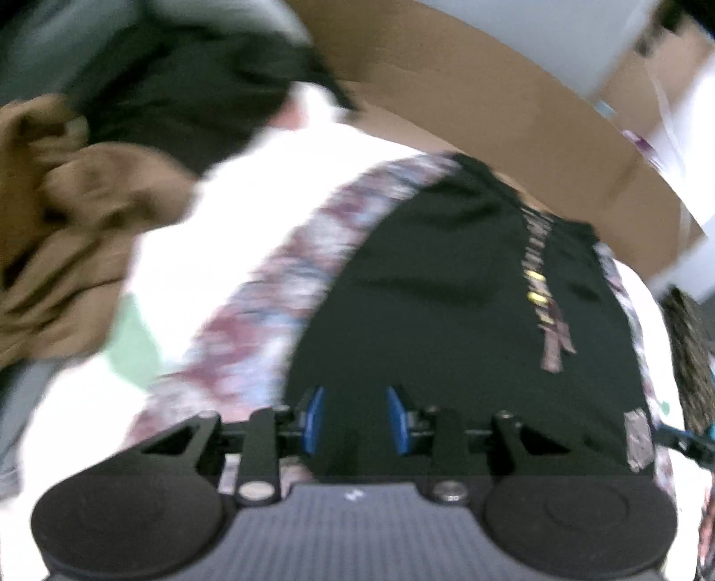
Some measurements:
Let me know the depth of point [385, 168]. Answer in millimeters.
I'd estimate 337 millimeters.
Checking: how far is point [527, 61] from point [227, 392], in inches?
About 24.2 inches apart.
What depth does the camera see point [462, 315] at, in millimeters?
Around 289 millimeters.
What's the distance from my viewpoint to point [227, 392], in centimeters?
19.5 centimeters.
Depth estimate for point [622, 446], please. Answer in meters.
Roughly 0.291 meters.
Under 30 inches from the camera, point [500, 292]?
yes
